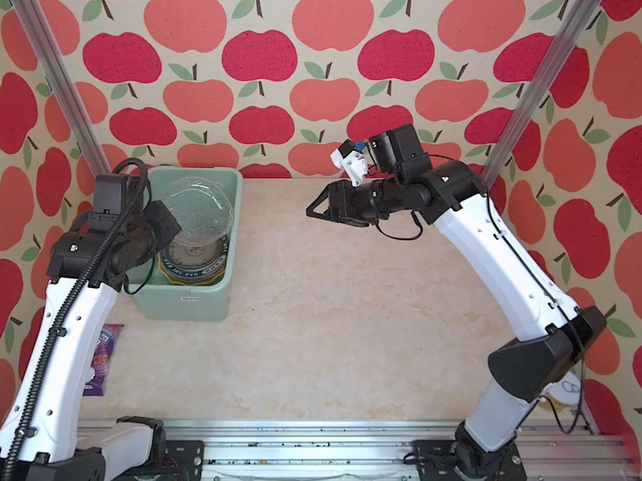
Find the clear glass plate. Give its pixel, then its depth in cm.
(271, 241), 109.5 cm
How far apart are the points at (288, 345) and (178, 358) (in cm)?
25.2
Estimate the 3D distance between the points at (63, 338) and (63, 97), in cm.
80.0
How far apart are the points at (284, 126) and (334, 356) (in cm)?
63.4
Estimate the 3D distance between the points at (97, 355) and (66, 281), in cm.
50.5
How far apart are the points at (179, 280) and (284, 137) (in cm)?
50.4
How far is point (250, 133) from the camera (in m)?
1.142
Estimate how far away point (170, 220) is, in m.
0.630
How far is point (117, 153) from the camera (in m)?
1.190
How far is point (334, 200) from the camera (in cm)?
64.9
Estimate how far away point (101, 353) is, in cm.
87.0
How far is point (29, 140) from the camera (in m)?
0.885
